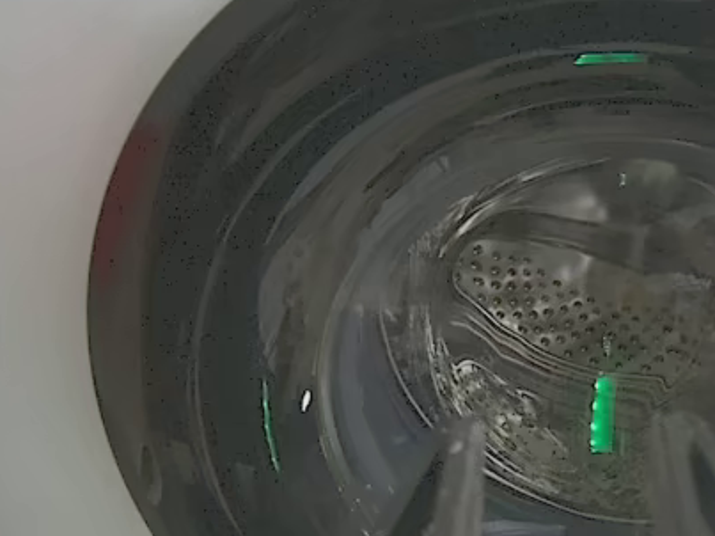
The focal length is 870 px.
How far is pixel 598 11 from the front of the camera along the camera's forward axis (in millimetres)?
327

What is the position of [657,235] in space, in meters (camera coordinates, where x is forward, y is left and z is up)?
(0.416, -0.146, 0.019)

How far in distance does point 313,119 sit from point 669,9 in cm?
14.9

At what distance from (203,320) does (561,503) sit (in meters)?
0.236

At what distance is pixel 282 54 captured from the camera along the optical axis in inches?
14.64

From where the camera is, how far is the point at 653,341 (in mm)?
451

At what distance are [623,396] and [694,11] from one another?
0.232m

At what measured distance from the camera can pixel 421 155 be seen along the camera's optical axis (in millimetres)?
390

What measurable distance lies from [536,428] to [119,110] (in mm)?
269

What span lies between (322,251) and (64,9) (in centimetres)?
15.1

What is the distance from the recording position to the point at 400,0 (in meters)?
0.347

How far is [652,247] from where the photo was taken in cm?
42.2

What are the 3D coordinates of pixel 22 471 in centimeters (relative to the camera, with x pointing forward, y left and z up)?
(58.2, 19.9, -12.5)

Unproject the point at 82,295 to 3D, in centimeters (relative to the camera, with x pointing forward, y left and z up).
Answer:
(50.4, 13.8, -1.6)

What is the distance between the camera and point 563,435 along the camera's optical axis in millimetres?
498

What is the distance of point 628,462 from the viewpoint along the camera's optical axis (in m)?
0.485

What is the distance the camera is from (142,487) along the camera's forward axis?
0.483 meters

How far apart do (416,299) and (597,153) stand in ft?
0.441
